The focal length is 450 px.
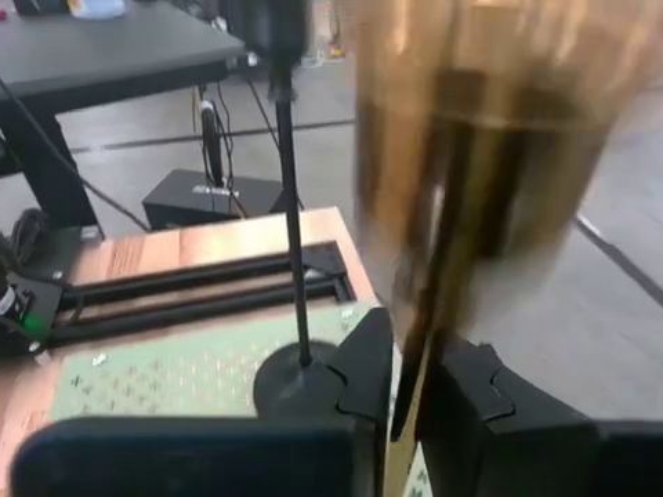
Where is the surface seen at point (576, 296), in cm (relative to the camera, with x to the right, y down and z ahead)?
(89.7, 17.4, 157.1)

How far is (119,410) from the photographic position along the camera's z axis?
0.901 feet

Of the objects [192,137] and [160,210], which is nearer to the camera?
[160,210]

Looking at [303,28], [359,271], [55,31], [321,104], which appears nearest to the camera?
[303,28]

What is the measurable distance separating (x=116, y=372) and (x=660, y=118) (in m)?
3.438

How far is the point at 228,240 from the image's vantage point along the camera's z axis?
610mm

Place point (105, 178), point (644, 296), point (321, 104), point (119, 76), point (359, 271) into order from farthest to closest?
point (321, 104) > point (105, 178) > point (644, 296) > point (119, 76) > point (359, 271)

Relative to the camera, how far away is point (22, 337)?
0.464 meters

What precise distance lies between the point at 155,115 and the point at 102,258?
2632 mm

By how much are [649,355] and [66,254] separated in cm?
159.7

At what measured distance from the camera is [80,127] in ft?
9.194

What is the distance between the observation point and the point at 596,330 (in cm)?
144.6

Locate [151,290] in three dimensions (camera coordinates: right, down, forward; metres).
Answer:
(-0.206, 0.048, 0.522)

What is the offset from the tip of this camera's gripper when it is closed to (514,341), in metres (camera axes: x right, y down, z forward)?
(0.589, 0.289, 1.327)

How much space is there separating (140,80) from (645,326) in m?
1.646

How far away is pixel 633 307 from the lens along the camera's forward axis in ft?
4.978

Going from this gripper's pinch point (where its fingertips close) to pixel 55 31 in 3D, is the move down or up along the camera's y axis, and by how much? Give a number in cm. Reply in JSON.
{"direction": "up", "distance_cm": 44.7}

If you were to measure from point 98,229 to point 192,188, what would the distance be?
117.7 centimetres

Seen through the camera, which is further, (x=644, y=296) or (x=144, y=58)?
(x=644, y=296)

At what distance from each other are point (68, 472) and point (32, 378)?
0.514m

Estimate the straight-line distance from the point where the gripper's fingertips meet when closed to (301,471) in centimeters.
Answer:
7.7

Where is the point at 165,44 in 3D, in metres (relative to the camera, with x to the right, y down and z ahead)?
(-0.303, -0.373, 0.832)

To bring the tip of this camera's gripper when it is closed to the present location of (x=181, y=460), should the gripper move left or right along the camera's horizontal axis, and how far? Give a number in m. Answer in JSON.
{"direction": "left", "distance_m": 0.028}

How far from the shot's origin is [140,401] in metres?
0.279

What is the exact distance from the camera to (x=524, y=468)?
0.148 feet

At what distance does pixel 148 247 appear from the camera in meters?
0.606
